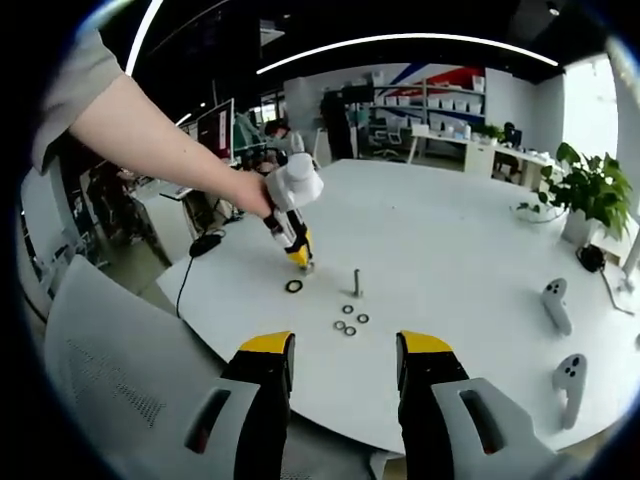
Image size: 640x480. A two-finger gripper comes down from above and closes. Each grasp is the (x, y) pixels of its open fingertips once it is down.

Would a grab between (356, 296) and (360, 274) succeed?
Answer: Yes

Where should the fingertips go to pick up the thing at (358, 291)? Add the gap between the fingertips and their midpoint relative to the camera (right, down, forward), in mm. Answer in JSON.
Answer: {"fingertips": [[347, 291], [367, 279]], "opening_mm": 42, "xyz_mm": [37, 72, 341]}

